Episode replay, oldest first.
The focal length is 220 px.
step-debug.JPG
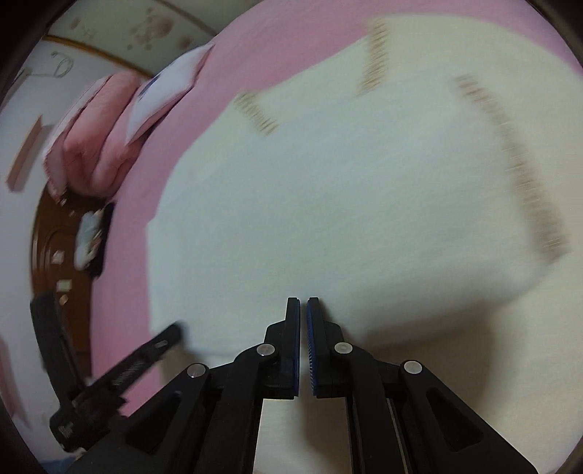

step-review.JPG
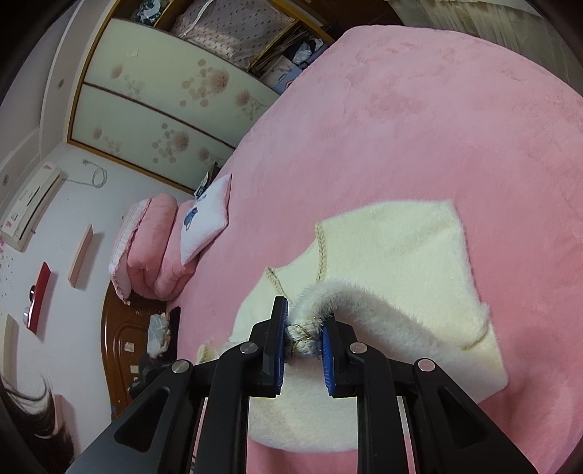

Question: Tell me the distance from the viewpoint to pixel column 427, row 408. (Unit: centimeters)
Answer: I'd say 4.6 cm.

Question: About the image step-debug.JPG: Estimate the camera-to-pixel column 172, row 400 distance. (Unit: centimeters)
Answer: It's about 5.6 cm away.

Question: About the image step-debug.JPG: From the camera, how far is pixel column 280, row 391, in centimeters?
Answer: About 6.8 cm.

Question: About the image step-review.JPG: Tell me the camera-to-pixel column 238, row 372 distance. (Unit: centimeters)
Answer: Depth: 6.5 cm.

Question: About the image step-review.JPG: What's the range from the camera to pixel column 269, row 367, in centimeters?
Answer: Pixel column 269, row 367 sits about 7.2 cm away.

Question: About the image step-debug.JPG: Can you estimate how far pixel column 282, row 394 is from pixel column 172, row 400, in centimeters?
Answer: My estimate is 4.0 cm.

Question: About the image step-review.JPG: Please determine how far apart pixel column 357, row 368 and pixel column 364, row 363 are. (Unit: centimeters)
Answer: My estimate is 0.5 cm.

